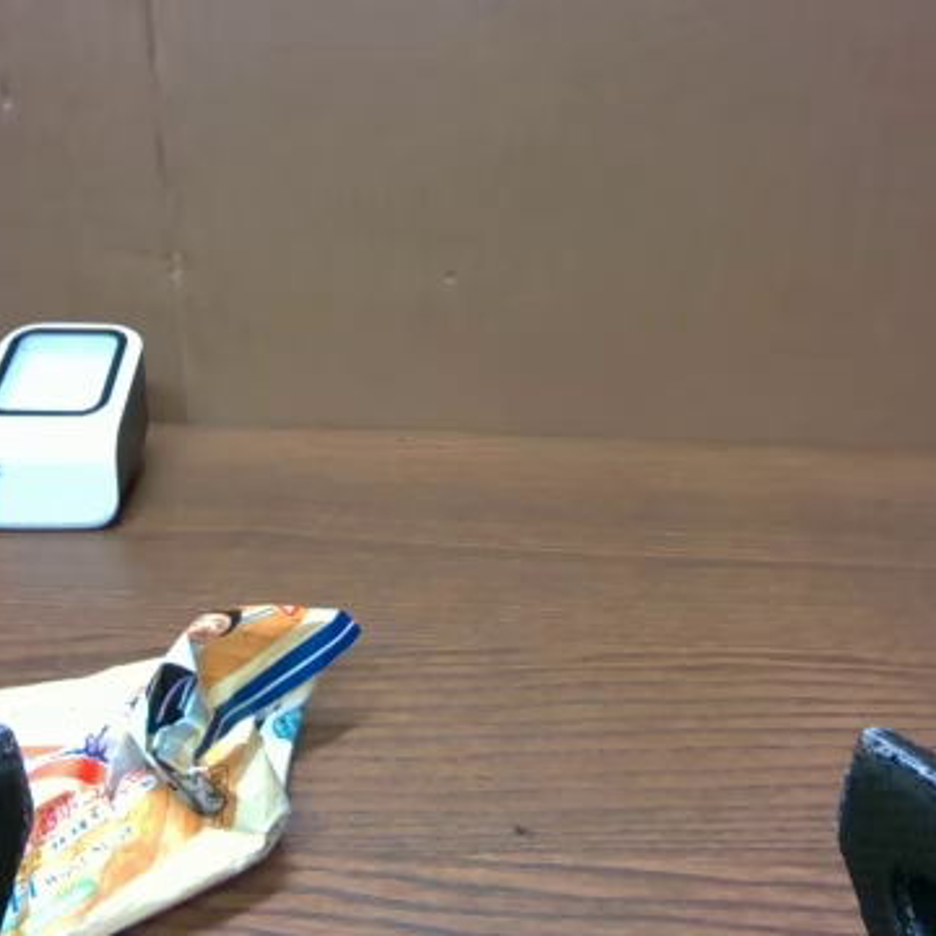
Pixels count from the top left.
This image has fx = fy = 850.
Q1. The packet at (157, 739) is on the left or the right of the end effector?
A1. left

Q2. how far do I still have to push forward to be even with the packet at (157, 739)
A2. ~14.1 centimeters

